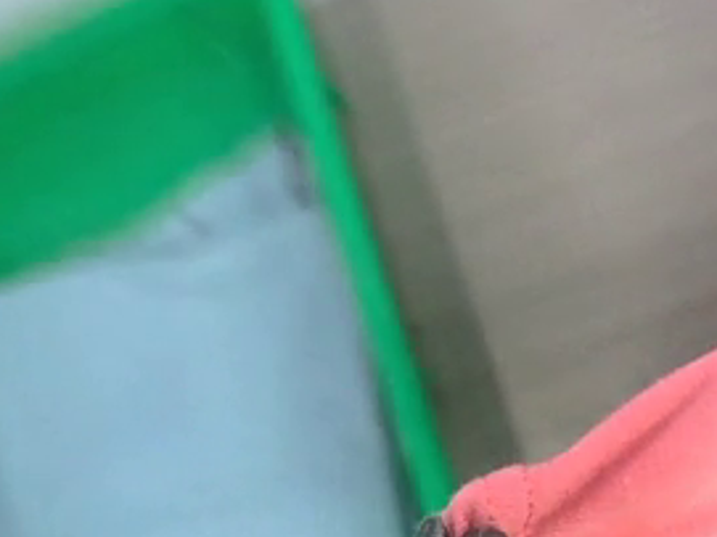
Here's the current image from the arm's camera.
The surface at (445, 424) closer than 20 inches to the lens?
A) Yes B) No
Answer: A
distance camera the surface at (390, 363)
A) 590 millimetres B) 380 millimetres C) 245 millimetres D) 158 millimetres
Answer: B
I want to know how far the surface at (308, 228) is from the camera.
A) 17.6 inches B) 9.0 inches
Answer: A
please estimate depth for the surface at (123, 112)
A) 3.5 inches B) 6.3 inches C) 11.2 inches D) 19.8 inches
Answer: D
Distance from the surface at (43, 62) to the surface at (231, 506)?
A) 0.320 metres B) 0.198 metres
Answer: B
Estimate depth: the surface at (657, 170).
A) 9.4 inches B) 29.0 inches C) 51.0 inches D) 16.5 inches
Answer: D
